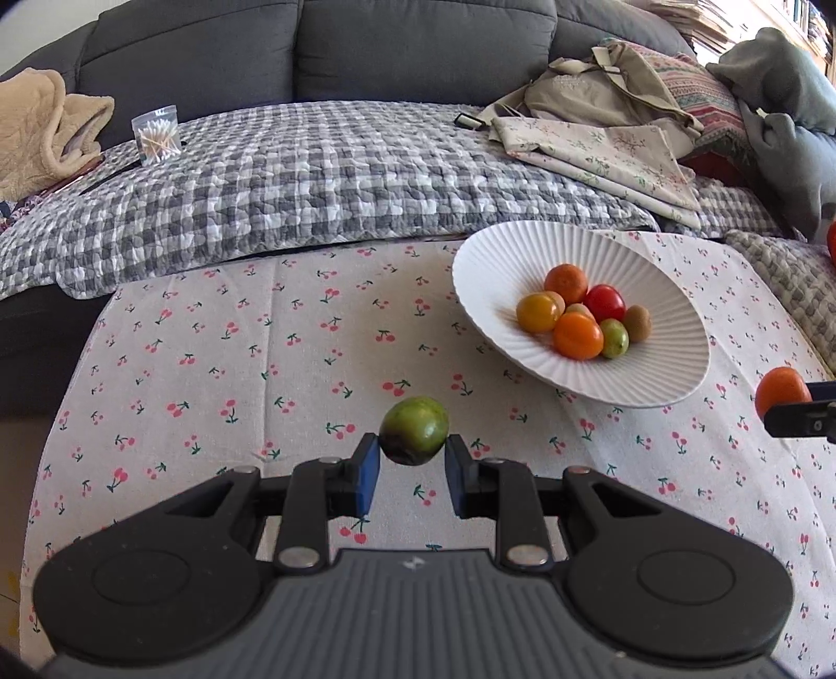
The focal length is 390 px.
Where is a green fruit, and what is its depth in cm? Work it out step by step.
Location: (416, 425)
Opposite edges: (390, 459), (436, 401)
Span in the image = sqrt((436 - 390)**2 + (459 - 401)**2) = 74 px
Real span ~ 3.0 cm
Depth = focal length * real span / span in the image = 390 * 3.0 / 74 = 15.8 cm
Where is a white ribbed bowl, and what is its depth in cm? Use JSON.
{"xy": [503, 262], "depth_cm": 31.4}
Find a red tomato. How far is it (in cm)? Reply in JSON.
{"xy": [605, 303], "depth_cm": 27.8}
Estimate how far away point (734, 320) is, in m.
0.33
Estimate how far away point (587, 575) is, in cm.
4.9
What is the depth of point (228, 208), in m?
0.34
